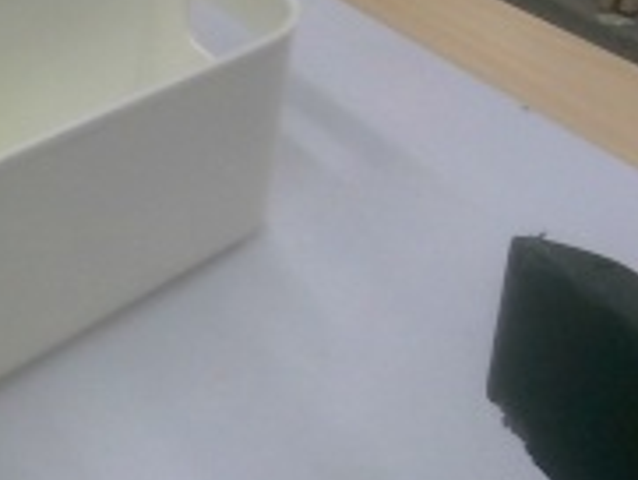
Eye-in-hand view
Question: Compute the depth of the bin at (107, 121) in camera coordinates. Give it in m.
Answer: 0.201

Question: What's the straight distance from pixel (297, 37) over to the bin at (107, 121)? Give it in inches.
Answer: 8.5

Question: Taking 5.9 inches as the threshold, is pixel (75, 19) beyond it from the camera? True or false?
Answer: True

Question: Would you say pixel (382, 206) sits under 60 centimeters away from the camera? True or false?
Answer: True

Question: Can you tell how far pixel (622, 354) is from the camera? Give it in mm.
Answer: 85

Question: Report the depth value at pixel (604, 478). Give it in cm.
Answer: 8.8

